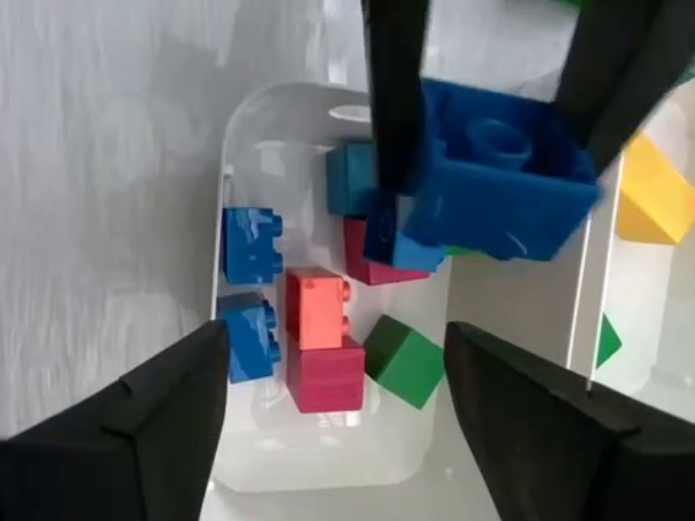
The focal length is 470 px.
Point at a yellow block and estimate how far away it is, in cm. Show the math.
Position in the image: (655, 196)
Endpoints: (658, 243), (665, 149)
Apparent span = √((665 − 658)² + (243 − 149)²) = 94 px
Physical span ≈ 5.0 cm
Distance = focal length × physical span ÷ apparent span = 470 × 5.0 ÷ 94 = 25.0 cm
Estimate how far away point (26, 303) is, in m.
0.214
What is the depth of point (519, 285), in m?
0.209
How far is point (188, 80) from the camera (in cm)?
21.7
